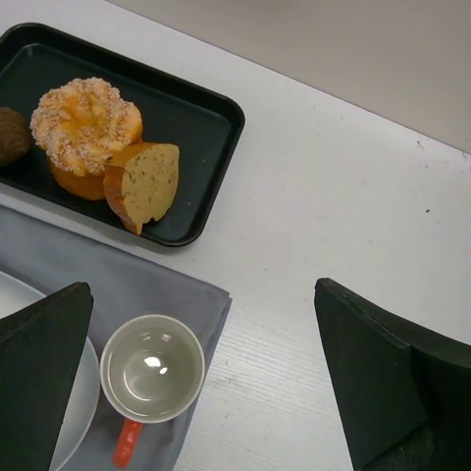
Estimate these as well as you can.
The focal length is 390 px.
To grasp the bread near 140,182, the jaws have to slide left.
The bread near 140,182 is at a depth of 400 millimeters.
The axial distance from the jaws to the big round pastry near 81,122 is 291 millimeters.
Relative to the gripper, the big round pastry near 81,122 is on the left.
